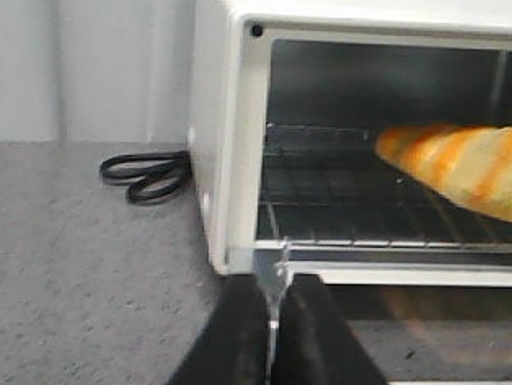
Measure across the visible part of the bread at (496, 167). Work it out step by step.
Physical size ≈ 6.0 cm
Opposite edges: (484, 212), (508, 127)
Apparent size = sqrt((508 - 484)^2 + (212 - 127)^2) = 88 px
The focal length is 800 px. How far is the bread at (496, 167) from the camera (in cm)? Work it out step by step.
Distance = focal length * physical size / apparent size = 800 * 6.0 / 88 = 54.5 cm
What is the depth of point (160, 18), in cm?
72.5
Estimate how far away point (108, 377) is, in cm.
45.0
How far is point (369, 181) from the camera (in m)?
0.631
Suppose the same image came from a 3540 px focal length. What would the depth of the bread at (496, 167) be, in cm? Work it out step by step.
Distance = focal length * physical size / apparent size = 3540 * 6.0 / 88 = 241.4 cm
